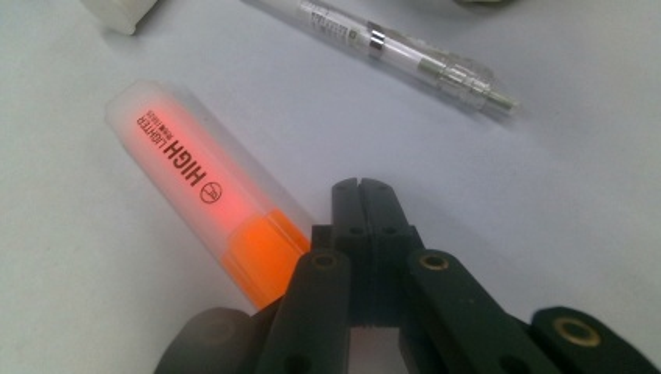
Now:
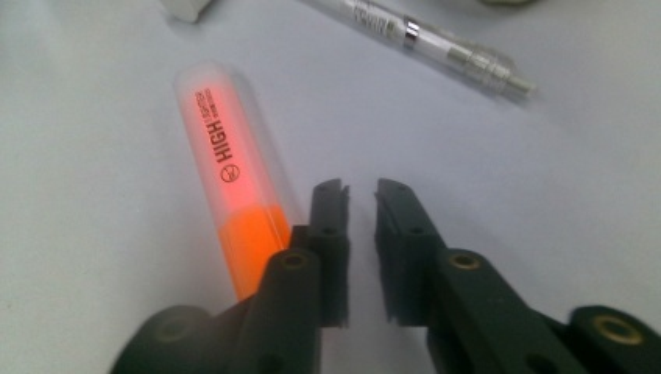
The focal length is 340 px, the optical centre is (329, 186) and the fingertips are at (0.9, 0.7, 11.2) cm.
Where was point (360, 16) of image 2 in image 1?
[319, 23]
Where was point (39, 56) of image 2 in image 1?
out of view
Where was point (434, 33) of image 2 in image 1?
[402, 42]
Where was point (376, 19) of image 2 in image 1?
[336, 26]
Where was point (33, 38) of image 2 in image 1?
out of view
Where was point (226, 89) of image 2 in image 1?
[177, 110]
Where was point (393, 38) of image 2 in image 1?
[357, 47]
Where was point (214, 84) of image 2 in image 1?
[160, 107]
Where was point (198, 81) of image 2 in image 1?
[138, 107]
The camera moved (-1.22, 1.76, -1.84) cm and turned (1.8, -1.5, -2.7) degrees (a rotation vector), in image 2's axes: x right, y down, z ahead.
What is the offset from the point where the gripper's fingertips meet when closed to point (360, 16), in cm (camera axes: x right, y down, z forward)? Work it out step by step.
Match in image 1: (319, 23)
Lens distortion: small
Corrected for the turn = (319, 23) rotated by (-1.8, 1.5, 2.7) degrees = (335, 36)
Parallax in x = 335 - 360 = -25 px
Pixels from centre = 335 - 329 = 6 px
Depth = (focal length * move right - pixels from centre * move ahead) / parallax = (340 * (-1.22) - 6 * (-1.84)) / (-25) = (-414.8 - (-11.04)) / (-25) = -403.76 / (-25) = 16.2 cm
Right of the camera = (x - centre x) * depth / focal length = (360 - 329) * 16.2 / 340 = 1.5 cm
Down from the camera = (y - centre y) * depth / focal length = (16 - 186) * 16.2 / 340 = -8.1 cm
Offset = (right, down, depth) - fingertips = (1.5, -8.1, 16.2) - (0.9, 0.7, 11.2) = (0.6, -8.8, 5.0) cm
Between the fingers? no
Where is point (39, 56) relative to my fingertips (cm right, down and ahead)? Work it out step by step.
Match in image 1: out of view, so can't triangulate
Estimated depth ~ 18.7 cm
Right of the camera ~ -16.1 cm
Down from the camera ~ -7.2 cm
Offset = (right, down, depth) - fingertips = (-16.1, -7.2, 18.7) - (0.9, 0.7, 11.2) = (-17.0, -7.9, 7.5) cm
Between the fingers? no
